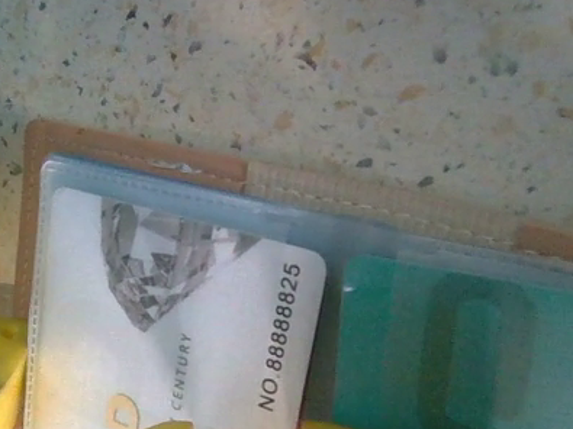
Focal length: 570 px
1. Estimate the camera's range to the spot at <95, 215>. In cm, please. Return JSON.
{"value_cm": 10.2}
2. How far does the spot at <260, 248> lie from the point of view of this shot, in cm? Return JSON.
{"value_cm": 9.2}
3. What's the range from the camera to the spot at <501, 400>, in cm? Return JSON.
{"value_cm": 7.9}
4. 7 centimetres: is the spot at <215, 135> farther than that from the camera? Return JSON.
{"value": true}
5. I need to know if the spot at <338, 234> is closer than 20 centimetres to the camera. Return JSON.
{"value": true}
